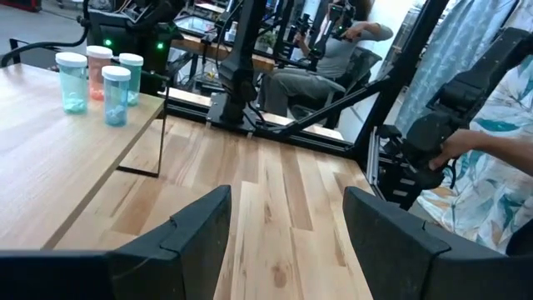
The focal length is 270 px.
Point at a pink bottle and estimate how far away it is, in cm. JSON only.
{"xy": [98, 53], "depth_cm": 31.3}
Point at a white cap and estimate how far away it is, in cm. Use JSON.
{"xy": [67, 58], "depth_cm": 27.6}
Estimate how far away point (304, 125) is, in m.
0.708
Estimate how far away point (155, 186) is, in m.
0.453
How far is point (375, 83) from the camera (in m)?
0.655
